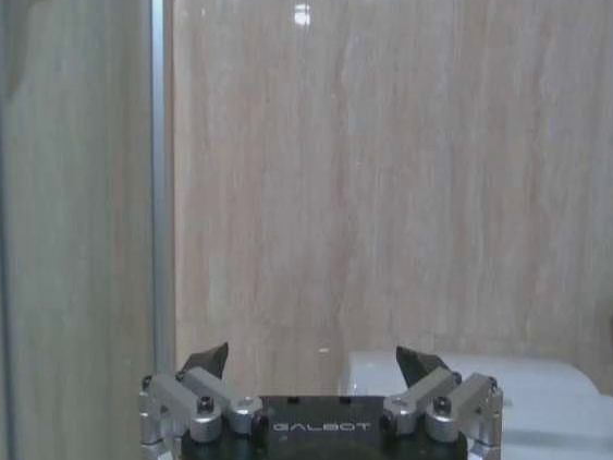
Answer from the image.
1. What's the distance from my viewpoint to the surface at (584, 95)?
72.1 cm
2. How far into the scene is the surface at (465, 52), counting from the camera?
72.3 cm
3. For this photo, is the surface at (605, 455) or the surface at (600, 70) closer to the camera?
the surface at (605, 455)
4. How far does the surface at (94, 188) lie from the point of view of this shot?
74.1 cm
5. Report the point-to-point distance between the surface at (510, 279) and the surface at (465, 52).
36.2 cm
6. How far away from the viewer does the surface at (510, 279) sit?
74.3 cm
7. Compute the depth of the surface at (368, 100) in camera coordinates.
73.5 cm
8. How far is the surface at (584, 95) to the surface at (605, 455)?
53.0 cm
